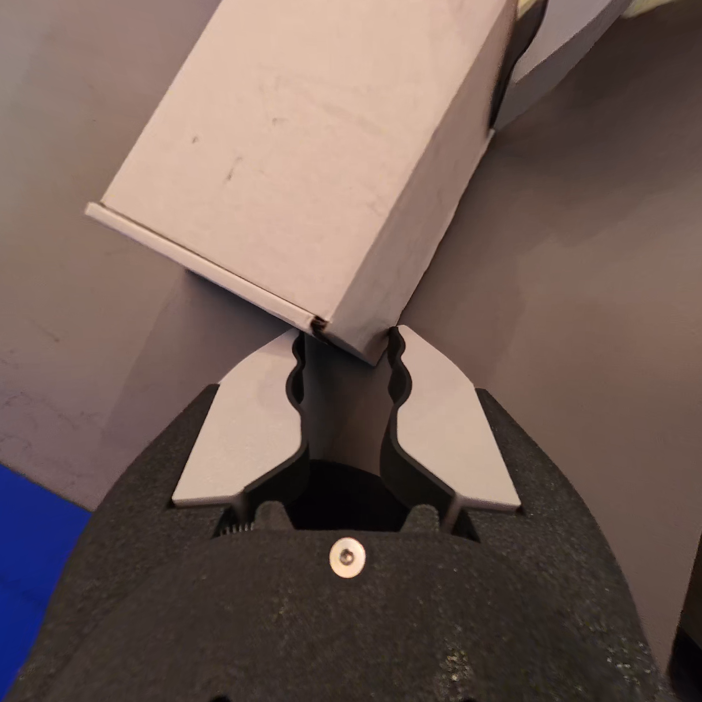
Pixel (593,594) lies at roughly 4.9cm from the camera.
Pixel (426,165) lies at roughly 10.8cm from the camera.
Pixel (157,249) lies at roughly 10.9cm from the camera.
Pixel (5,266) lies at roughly 18.1cm from the camera.
